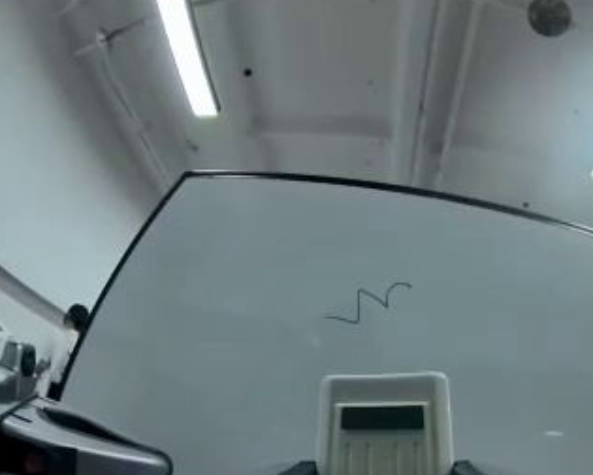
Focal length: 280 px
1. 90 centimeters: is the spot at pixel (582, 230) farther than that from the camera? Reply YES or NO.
NO
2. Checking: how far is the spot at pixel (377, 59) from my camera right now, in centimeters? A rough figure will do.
approximately 197 centimeters
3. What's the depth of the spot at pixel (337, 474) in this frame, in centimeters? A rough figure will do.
approximately 8 centimeters
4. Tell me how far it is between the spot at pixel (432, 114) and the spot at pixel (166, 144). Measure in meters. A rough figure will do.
approximately 2.47 meters
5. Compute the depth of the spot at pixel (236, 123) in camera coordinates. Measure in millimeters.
approximately 2779 millimeters
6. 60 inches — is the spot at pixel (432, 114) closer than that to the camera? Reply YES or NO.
NO
